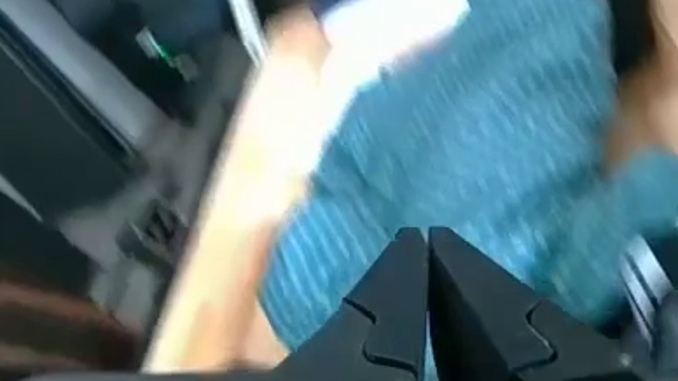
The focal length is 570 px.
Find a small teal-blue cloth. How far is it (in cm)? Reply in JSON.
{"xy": [465, 149], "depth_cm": 26.7}
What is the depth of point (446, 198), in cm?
25.7
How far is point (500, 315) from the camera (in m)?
0.069
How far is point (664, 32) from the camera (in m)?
0.369
